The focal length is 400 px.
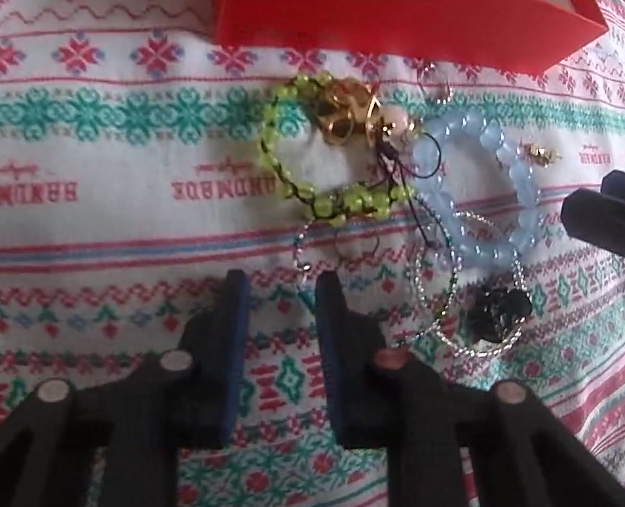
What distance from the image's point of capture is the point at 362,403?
0.07 meters

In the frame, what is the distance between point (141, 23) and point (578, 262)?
0.23 metres

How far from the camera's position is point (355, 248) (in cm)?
14.2

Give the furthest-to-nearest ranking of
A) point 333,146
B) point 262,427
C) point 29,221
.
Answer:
point 333,146 > point 262,427 > point 29,221

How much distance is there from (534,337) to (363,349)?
124 mm

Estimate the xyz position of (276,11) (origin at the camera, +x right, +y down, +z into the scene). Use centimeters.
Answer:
(-1.1, -7.9, 11.5)

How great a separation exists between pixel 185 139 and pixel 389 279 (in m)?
0.09

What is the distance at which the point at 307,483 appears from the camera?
0.12m

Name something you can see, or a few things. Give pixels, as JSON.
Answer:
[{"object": "green bead bracelet", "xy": [297, 146]}, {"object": "thin silver hoop", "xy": [435, 289]}]

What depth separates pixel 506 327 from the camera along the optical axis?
0.503 feet

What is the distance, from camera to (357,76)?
0.15 m

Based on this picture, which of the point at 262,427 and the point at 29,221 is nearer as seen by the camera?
the point at 29,221

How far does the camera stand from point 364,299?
142 millimetres

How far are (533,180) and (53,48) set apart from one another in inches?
8.33

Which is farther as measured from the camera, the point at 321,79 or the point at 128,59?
the point at 321,79

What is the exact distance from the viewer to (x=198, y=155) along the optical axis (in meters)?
0.12

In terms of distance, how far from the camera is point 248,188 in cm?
13.0

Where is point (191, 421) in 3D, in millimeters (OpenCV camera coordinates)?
(-22, 32, 69)
